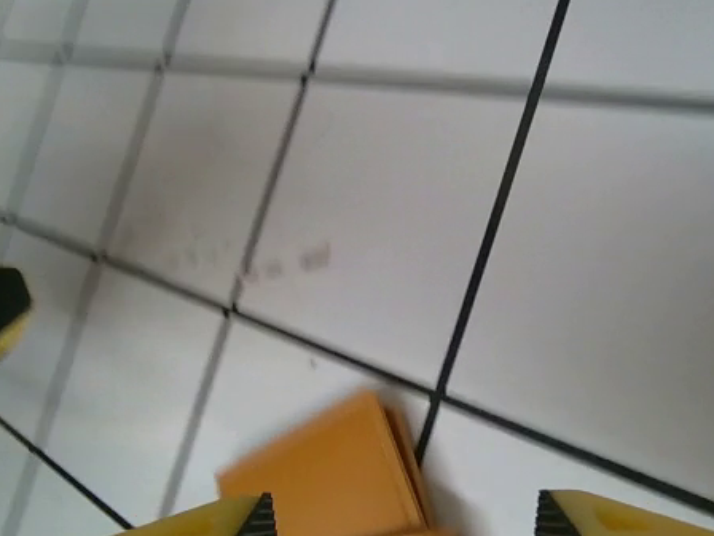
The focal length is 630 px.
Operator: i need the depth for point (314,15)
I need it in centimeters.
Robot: Around 26.3cm.
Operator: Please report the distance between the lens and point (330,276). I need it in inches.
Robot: Around 9.0in.
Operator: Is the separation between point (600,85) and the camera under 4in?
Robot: No.
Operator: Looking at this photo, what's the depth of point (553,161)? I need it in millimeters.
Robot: Around 188mm.
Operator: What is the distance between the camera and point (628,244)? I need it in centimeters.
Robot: Around 17.0cm.
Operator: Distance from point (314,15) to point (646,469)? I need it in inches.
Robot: Around 8.3in.
